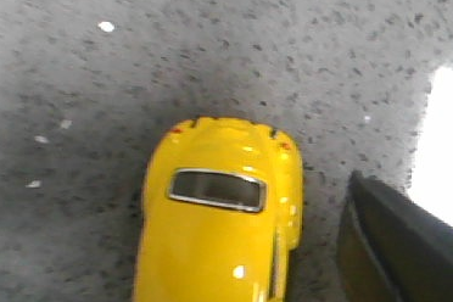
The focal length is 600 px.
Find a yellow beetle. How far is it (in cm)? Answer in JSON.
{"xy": [222, 189], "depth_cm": 16.2}
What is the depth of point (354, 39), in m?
0.190
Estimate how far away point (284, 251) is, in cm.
16.3
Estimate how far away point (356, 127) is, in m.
0.187
